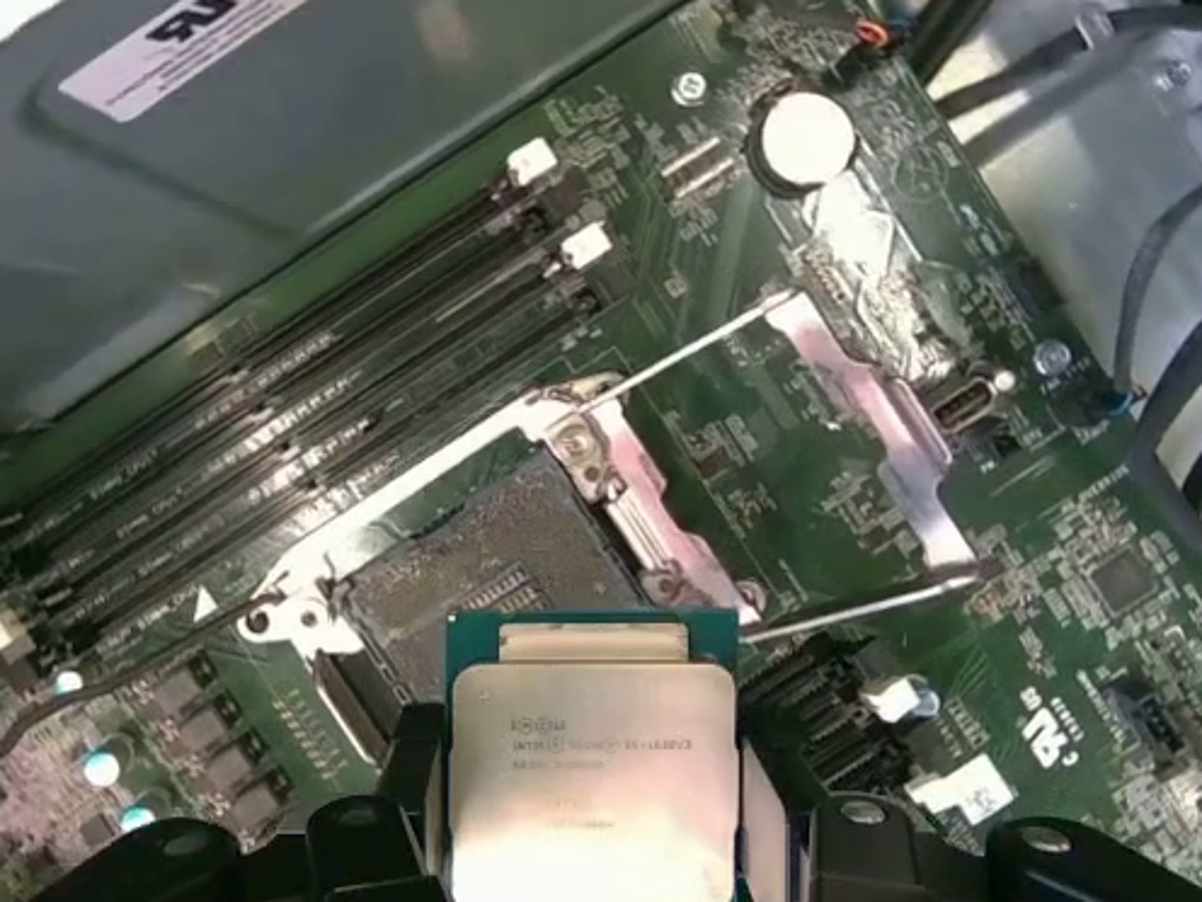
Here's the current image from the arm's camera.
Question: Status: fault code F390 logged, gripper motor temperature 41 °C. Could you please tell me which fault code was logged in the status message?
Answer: F390

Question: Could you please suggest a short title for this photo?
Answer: Gripper Holding a Processor Over a Motherboard

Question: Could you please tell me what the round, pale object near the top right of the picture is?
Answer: A coin cell battery

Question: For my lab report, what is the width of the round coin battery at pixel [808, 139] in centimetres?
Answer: 2.4 cm

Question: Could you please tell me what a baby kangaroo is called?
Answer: A joey

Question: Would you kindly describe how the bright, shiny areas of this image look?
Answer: Overexposed, with strong glare

